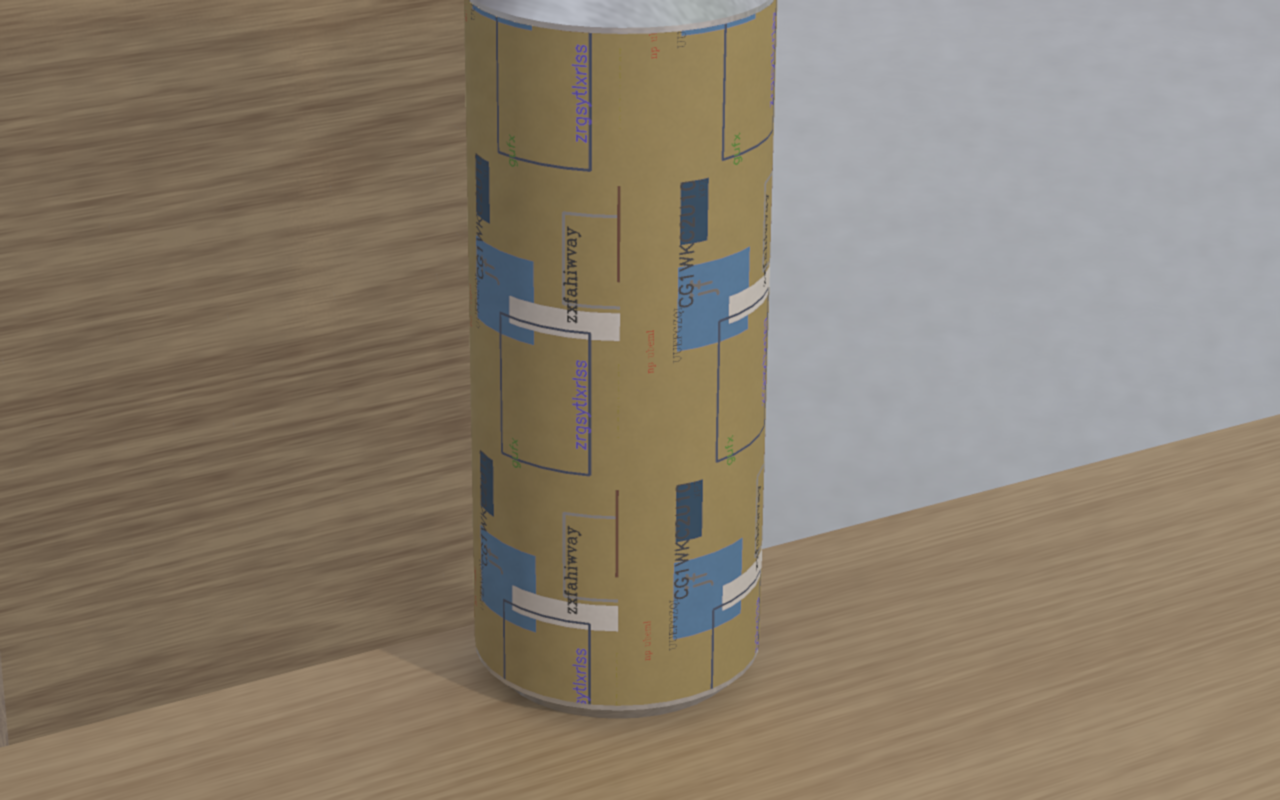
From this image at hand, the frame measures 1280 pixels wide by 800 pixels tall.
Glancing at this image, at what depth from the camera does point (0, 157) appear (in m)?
1.561

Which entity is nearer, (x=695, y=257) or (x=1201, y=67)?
(x=695, y=257)

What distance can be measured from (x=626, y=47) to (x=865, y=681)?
0.136 m

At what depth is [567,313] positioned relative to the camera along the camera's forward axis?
1.607 ft

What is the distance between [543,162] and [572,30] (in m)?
0.024

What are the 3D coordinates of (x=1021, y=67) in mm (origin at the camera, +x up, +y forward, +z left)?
(377, 3304, -433)

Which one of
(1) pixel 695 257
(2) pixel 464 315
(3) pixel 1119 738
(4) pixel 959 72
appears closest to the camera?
(1) pixel 695 257

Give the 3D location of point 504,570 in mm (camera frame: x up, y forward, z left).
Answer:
(-30, 518, 24)

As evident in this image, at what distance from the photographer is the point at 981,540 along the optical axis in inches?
23.29

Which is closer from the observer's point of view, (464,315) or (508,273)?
(508,273)

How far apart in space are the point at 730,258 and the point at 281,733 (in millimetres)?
118

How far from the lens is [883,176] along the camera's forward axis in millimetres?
2960

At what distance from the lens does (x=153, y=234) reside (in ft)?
5.325

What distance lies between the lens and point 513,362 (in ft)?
1.639

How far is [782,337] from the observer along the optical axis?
101.09 inches

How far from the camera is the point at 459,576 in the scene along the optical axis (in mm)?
1815

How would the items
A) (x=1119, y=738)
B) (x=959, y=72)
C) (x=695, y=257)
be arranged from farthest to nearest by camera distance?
(x=959, y=72) → (x=1119, y=738) → (x=695, y=257)

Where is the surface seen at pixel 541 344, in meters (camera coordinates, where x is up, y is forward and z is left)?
(0.009, 0.494, 0.017)

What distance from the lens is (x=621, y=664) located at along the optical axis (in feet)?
1.691

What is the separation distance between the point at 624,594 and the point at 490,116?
8.8 centimetres

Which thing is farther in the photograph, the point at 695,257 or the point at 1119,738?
the point at 1119,738

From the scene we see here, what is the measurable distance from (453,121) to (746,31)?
1.227 metres

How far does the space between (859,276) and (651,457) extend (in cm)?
221.7
